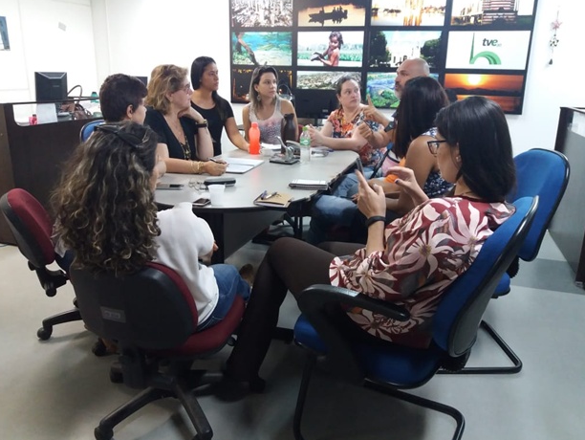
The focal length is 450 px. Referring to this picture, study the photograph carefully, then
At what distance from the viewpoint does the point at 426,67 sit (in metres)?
3.08

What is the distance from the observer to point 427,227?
1186 mm

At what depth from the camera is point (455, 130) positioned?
1268 millimetres

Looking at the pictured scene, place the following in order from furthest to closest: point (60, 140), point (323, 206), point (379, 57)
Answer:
point (379, 57) → point (60, 140) → point (323, 206)

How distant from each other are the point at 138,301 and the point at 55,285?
0.95m

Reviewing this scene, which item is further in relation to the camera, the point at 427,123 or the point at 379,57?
the point at 379,57

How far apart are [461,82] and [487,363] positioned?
360 centimetres

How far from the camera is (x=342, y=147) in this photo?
3319 millimetres

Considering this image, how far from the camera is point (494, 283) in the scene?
46.0 inches

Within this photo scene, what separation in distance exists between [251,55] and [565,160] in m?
4.45

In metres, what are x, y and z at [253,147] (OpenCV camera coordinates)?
(-0.27, -0.50, 3.12)

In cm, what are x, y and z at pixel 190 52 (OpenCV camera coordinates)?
(-134, -220, 594)

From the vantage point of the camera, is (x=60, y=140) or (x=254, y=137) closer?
(x=254, y=137)

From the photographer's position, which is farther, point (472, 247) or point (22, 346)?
point (22, 346)

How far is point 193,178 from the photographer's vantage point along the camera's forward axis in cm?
231

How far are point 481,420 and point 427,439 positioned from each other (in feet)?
0.86

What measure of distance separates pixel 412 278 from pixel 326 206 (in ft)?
4.54

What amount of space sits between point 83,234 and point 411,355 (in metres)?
1.02

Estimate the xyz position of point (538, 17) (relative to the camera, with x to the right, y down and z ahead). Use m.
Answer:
(2.43, -2.00, 4.49)

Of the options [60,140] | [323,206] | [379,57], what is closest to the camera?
[323,206]

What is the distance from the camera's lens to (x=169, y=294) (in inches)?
50.7

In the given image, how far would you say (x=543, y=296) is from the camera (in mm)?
2799

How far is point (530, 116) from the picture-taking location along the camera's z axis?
4734mm
